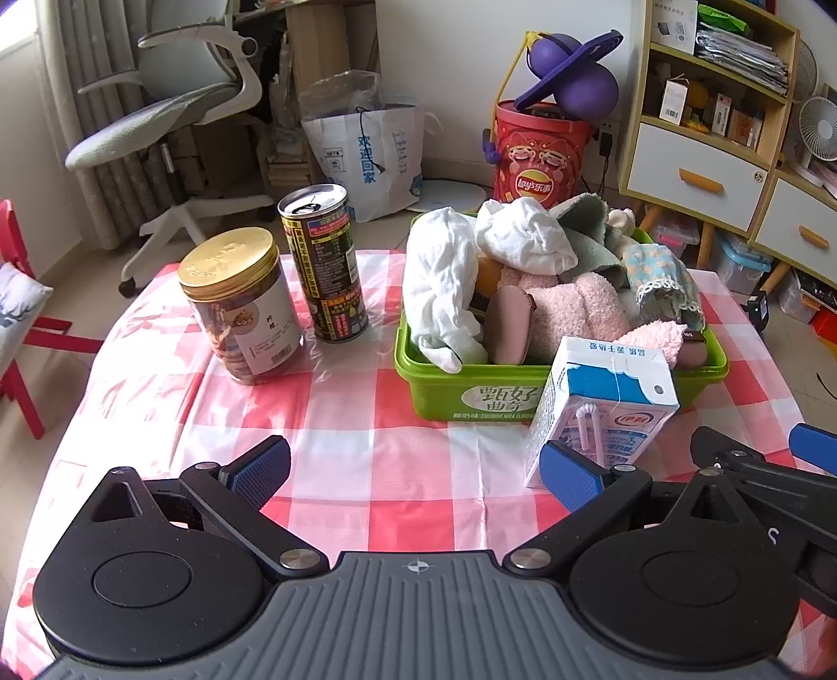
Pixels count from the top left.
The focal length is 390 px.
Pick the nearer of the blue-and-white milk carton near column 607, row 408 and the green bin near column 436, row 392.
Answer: blue-and-white milk carton
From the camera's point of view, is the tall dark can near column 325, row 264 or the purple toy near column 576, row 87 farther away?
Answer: purple toy
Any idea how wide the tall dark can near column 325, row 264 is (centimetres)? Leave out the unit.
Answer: 4.7
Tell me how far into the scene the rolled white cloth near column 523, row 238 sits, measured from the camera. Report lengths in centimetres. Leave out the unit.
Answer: 23.0
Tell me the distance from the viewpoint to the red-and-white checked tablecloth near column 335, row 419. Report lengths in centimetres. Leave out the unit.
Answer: 28.8
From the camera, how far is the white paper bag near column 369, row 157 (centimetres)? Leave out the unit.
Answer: 98.2
